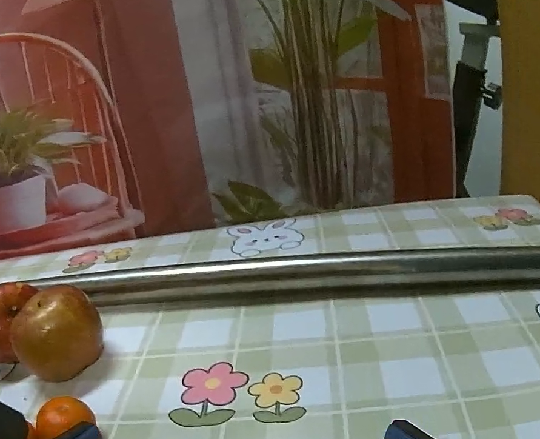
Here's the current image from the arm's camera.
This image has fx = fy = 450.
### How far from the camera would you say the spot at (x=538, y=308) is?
283 mm

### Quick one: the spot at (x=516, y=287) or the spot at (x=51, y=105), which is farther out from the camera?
The spot at (x=51, y=105)

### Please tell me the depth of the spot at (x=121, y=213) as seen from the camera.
704 mm

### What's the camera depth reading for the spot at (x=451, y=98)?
640 mm

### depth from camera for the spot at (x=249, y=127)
660 mm

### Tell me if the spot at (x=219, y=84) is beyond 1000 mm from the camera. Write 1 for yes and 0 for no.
0

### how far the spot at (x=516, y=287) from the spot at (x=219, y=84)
478 mm

